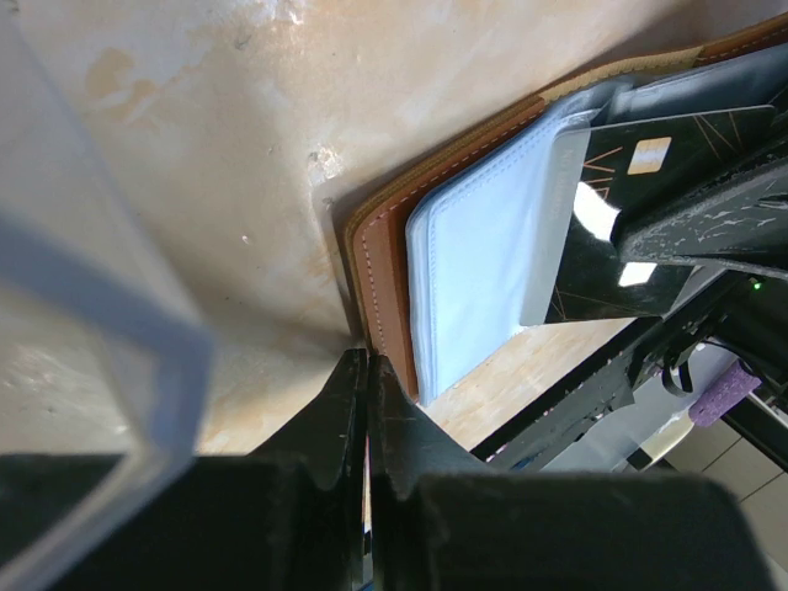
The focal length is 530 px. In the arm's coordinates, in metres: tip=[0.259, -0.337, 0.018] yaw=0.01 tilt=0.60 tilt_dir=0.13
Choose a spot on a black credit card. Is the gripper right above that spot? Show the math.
Black credit card: at (635, 203)
Where the gripper would land: (356, 353)
Offset right in the image: about 0.081 m
Offset up in the image: about 0.031 m
Image right, in the arm's axes = (cos(yaw), sin(yaw)) = (cos(0.01), sin(0.01)) = (1.000, 0.010)
Image up, in the arm's axes = (-sin(yaw), cos(yaw)) = (-0.010, 1.000)
Move = offset right * image right + offset up * image up = 0.081 * (1.000, 0.010) + 0.031 * (-0.010, 1.000) = (0.081, 0.032) m
New position = tip + move = (0.259, -0.337) + (0.081, 0.032) = (0.340, -0.305) m
Length of the move = sqrt(0.081^2 + 0.032^2) = 0.087 m
Lined up (within 0.02 m)? 0.087 >= 0.02, so no
